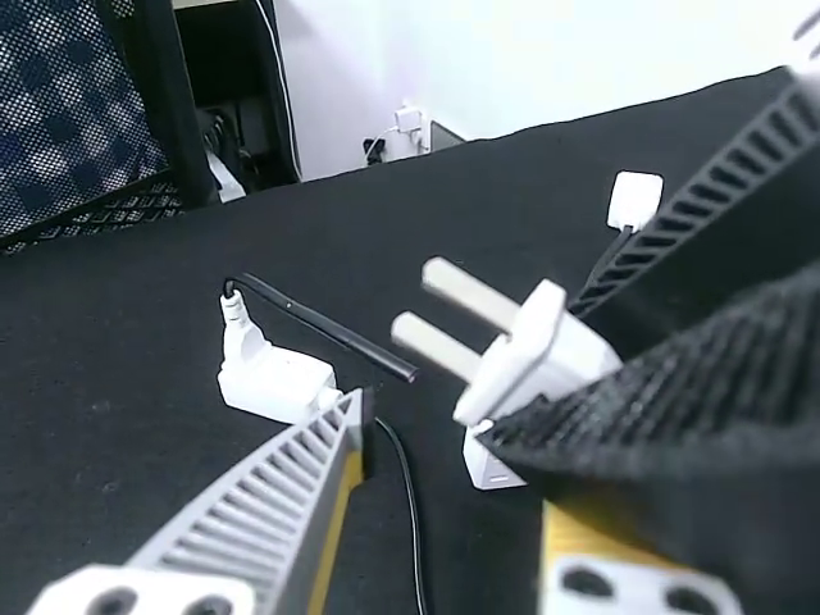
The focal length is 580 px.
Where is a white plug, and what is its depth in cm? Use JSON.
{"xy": [269, 381], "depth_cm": 26.4}
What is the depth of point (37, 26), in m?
0.457
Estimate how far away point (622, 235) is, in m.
0.375
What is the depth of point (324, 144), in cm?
154.8
